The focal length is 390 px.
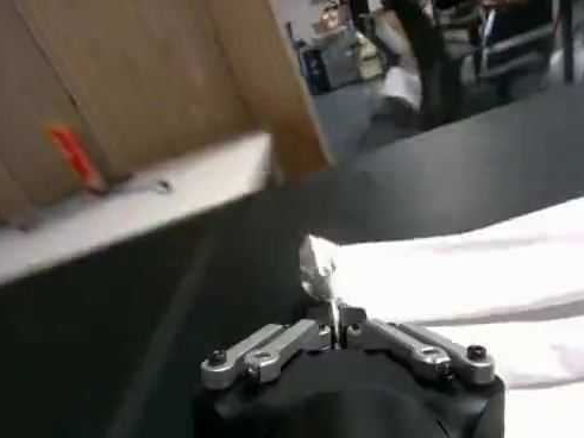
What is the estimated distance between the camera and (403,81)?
325.6cm

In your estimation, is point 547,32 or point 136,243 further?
point 547,32

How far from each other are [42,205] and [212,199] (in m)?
1.03

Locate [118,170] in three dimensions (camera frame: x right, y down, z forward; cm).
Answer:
(-61.2, -17.1, 142.6)

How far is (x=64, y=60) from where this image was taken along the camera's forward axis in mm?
1266

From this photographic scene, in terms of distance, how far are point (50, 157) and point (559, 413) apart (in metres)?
1.57

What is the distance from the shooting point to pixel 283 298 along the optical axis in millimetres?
351

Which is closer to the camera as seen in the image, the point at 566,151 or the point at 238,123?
the point at 566,151

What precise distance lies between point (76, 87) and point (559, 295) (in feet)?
4.77

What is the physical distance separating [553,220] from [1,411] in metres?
0.49

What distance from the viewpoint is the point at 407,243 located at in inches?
12.79

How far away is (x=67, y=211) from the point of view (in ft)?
3.72

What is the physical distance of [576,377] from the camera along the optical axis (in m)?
0.19

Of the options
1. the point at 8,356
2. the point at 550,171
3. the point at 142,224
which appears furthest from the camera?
the point at 142,224

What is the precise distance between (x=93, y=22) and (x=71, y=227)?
0.69m

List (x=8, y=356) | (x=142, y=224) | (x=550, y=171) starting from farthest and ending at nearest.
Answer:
(x=142, y=224) > (x=8, y=356) > (x=550, y=171)

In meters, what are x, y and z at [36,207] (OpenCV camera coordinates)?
(-0.904, -0.040, 1.440)

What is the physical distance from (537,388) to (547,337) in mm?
31

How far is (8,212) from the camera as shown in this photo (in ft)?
4.80

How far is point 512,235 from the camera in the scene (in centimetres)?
27.8

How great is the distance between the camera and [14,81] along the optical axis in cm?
128.4

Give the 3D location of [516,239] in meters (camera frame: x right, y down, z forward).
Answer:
(0.164, 0.015, 0.274)

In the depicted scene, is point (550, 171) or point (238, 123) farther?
point (238, 123)
